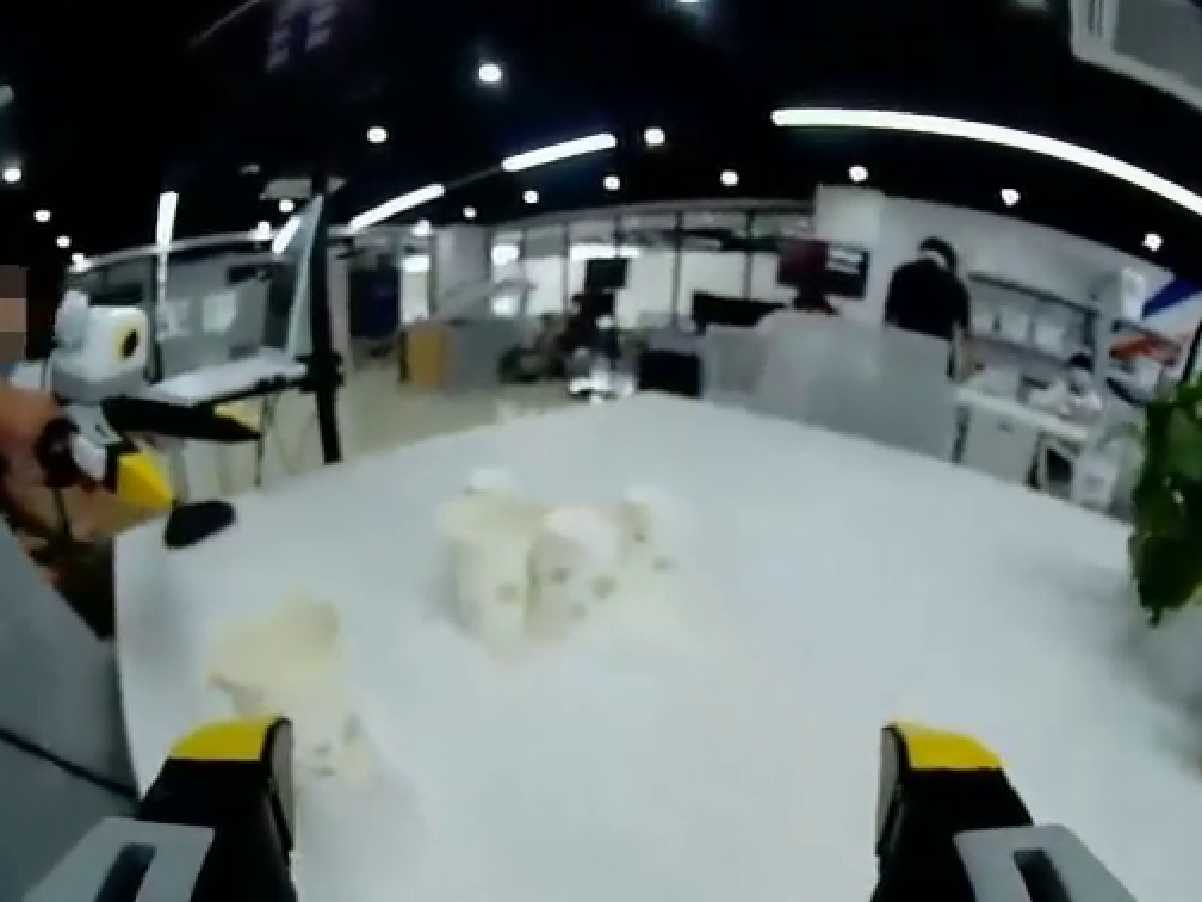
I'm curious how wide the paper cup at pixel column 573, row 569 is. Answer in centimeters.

5.6 cm

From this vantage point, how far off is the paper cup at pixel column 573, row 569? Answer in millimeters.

322 mm

